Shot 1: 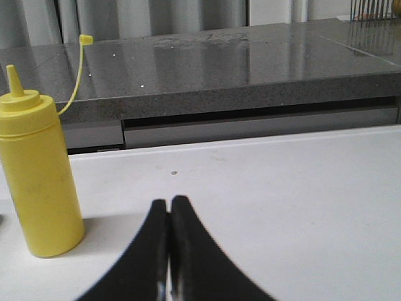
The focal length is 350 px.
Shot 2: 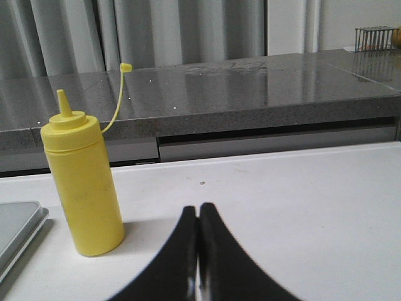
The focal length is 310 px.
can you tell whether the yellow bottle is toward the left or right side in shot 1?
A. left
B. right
A. left

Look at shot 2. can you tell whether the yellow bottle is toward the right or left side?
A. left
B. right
A. left

